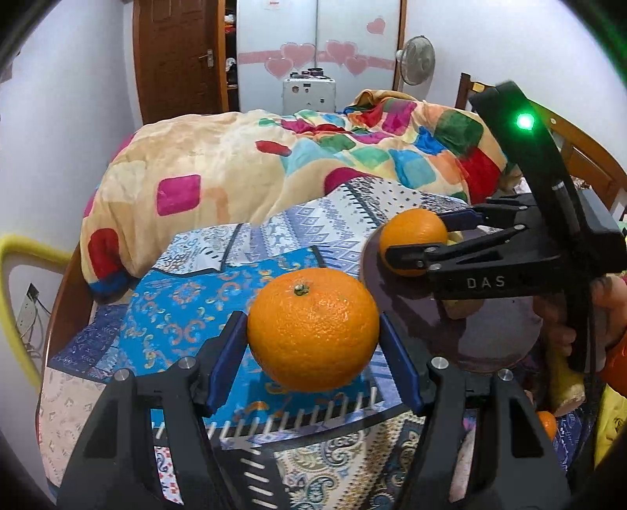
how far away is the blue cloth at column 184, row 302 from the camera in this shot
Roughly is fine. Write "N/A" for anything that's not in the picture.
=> 189 mm
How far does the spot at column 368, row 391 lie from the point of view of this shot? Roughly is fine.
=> 141 mm
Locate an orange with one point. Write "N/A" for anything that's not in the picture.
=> column 312, row 330
